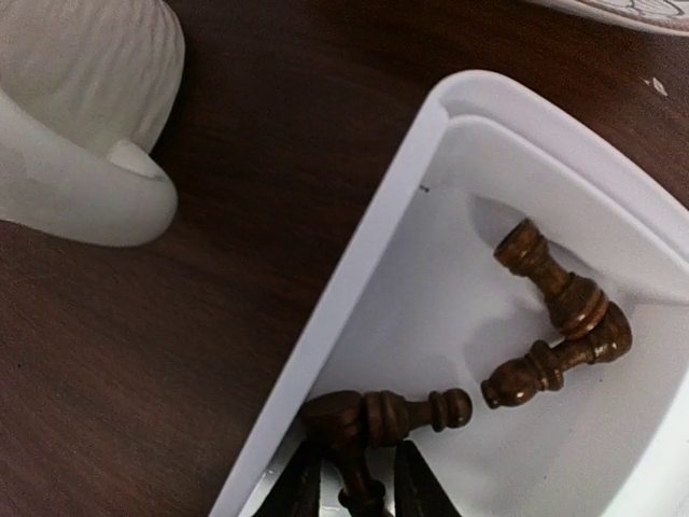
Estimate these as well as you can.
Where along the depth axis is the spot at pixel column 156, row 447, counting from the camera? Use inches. 4.1
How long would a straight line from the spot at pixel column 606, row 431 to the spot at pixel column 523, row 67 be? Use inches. 4.6
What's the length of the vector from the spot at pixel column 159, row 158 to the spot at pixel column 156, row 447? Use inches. 4.0
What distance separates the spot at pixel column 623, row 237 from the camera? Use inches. 2.5
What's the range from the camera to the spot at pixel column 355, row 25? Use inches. 4.0
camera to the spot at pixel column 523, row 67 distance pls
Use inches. 3.8
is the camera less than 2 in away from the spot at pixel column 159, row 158 No
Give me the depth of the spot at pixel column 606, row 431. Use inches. 3.2
